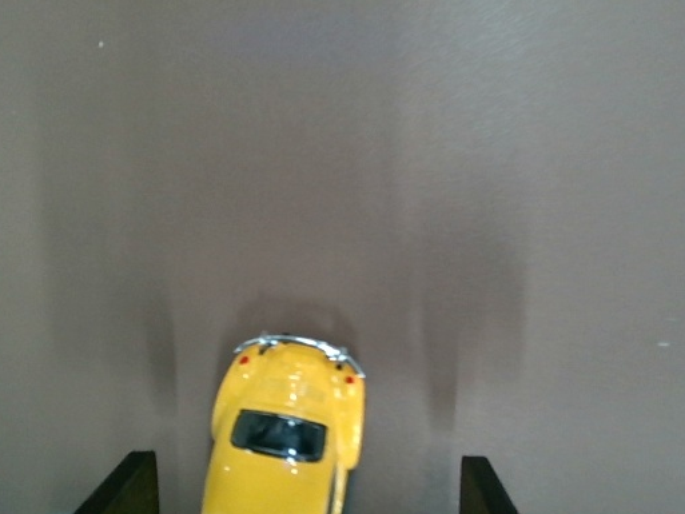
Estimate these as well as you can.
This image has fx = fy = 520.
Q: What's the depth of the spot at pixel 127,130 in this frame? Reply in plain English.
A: That's 6.3 in.
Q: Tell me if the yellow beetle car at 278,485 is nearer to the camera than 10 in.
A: Yes.
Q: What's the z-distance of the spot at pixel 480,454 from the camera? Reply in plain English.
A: That's 6.3 in.
